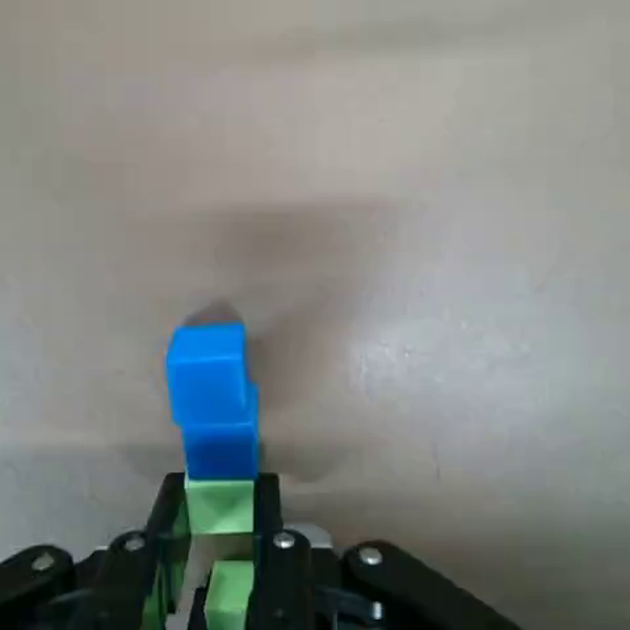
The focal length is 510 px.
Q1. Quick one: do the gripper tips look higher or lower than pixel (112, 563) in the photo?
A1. In the photo, the gripper tips appear higher than pixel (112, 563).

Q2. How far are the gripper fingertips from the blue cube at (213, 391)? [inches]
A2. Close to 2.1 inches.

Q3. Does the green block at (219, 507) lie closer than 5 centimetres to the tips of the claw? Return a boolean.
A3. true

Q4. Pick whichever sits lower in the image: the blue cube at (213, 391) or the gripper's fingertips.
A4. The gripper's fingertips are lower in the image.

